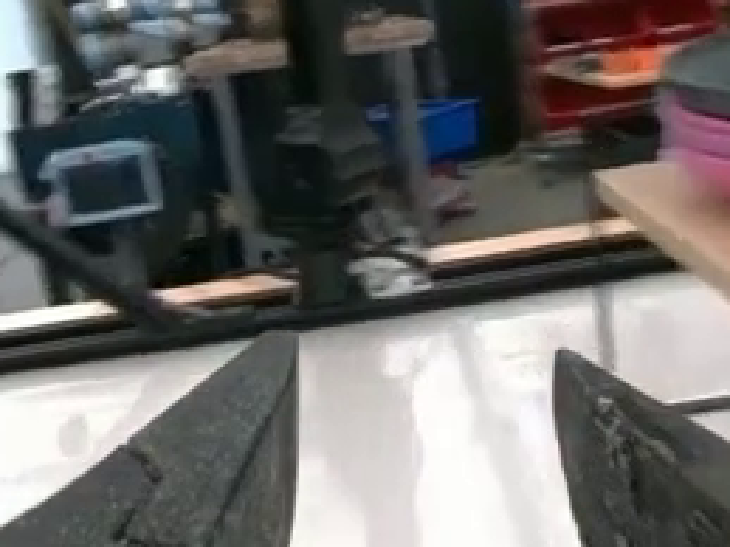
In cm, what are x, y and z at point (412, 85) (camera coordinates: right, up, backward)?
(15.1, 60.7, -292.6)

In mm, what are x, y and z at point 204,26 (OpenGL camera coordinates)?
(-560, 857, -3099)

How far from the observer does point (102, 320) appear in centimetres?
79.6

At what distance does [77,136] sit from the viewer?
2648mm

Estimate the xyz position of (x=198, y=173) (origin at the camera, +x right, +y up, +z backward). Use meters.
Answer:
(-0.510, 0.308, -2.760)

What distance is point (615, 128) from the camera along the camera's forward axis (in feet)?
10.857

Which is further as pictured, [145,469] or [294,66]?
[294,66]

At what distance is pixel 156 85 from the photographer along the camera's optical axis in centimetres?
268.4

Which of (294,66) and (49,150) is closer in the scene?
(294,66)

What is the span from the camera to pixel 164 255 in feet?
9.601

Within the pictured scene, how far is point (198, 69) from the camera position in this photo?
2709mm

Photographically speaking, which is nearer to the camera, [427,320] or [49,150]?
[427,320]

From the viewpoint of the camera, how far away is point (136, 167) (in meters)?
2.594

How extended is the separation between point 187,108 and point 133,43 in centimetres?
27.7

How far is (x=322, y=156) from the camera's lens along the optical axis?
699 mm

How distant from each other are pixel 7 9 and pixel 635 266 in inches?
182.17

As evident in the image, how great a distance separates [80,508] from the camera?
65 mm

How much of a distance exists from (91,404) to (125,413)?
4.0cm

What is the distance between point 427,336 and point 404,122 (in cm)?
237.8

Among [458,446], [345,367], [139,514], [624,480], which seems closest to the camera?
[139,514]

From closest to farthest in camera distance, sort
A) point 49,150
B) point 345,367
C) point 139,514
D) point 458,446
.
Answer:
point 139,514, point 458,446, point 345,367, point 49,150

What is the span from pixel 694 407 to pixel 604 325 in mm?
143

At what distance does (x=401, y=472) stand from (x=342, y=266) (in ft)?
0.863
